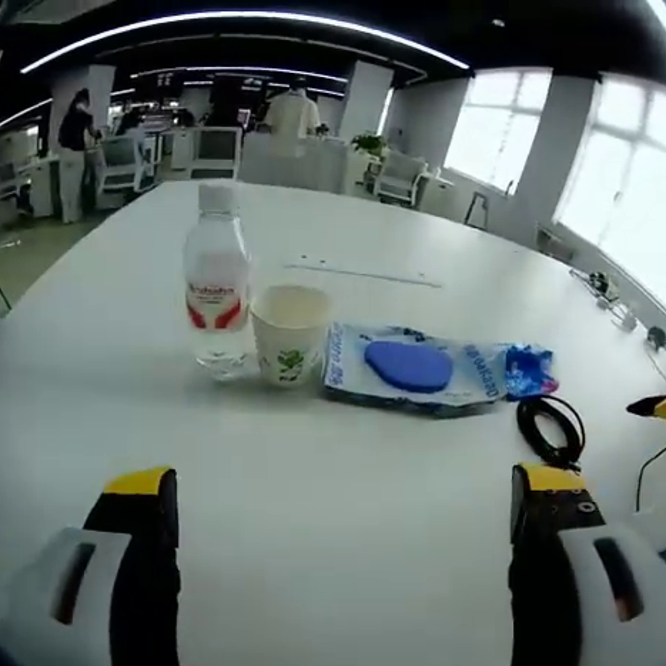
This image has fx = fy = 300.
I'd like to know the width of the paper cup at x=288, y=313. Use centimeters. 5.8 centimeters.
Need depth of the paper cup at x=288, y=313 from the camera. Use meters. 0.252 meters.
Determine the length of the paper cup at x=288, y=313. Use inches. 3.6 inches.
